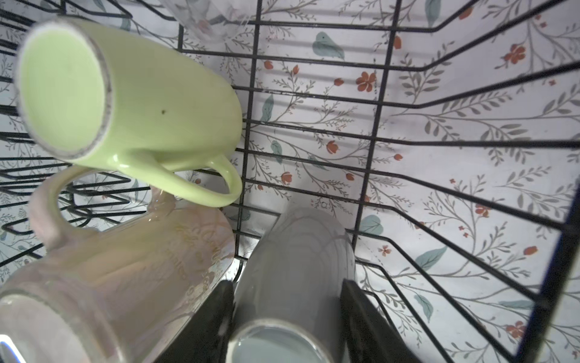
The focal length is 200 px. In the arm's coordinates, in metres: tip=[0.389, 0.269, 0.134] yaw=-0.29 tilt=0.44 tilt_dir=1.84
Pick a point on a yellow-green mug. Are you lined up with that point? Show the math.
Yellow-green mug: pixel (125, 94)
Going straight down, the gripper lands at: (285, 292)
Error right in the picture ≈ -0.069 m
Error up in the picture ≈ 0.085 m
Picture right, in the arm's axes = (cos(yaw), sin(yaw)) = (cos(-0.29), sin(-0.29)) = (0.958, -0.286)
Picture up, in the arm's axes = (-sin(yaw), cos(yaw)) = (0.286, 0.958)
Move = error right × picture right + error up × picture up = -0.069 × (0.958, -0.286) + 0.085 × (0.286, 0.958) = (-0.042, 0.101) m
New position = tip + move = (0.389, 0.269) + (-0.042, 0.101) = (0.347, 0.370) m
Length of the move = √((-0.042)² + 0.101²) = 0.109 m
Lined up (within 0.02 m)? 0.109 ≥ 0.02, so no
